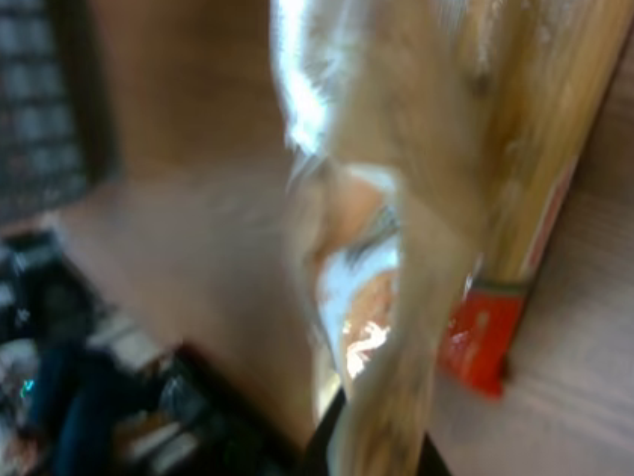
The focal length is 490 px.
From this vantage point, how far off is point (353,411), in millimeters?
79 millimeters
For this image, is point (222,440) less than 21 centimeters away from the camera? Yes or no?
no
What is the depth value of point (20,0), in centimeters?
44.7 centimeters
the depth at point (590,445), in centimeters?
21.0 centimeters
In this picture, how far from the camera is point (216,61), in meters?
0.352 meters
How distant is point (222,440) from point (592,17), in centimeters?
40.7 centimeters
